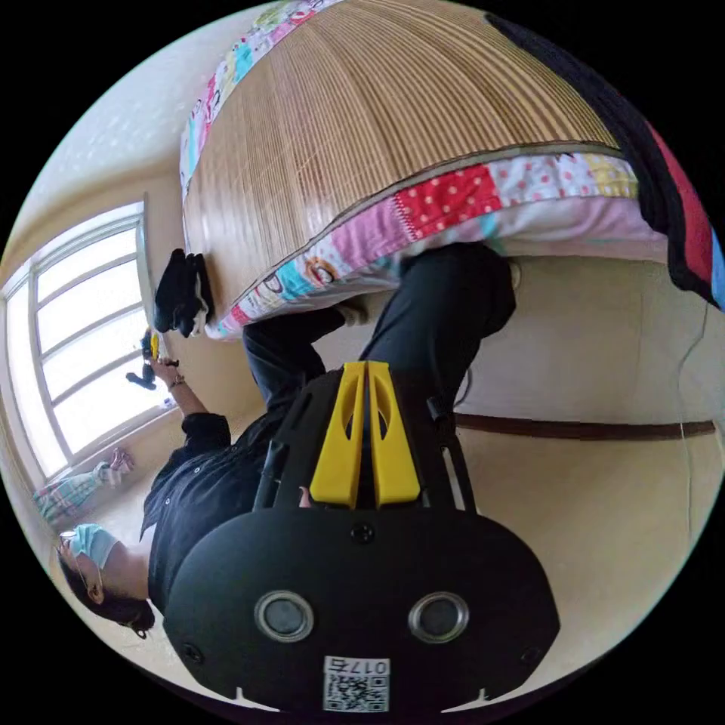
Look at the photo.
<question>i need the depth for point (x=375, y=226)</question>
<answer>Measured from the camera, point (x=375, y=226) is 23.2 cm away.</answer>
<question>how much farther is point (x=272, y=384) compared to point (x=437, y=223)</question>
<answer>Relative to point (x=437, y=223), point (x=272, y=384) is further back by 38.3 cm.</answer>
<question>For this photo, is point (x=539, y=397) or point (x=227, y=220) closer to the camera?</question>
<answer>Between point (x=227, y=220) and point (x=539, y=397), the nearer to the camera turns out to be point (x=227, y=220).</answer>
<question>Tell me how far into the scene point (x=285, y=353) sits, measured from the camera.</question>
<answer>From the lens, point (x=285, y=353) is about 60.4 cm away.</answer>
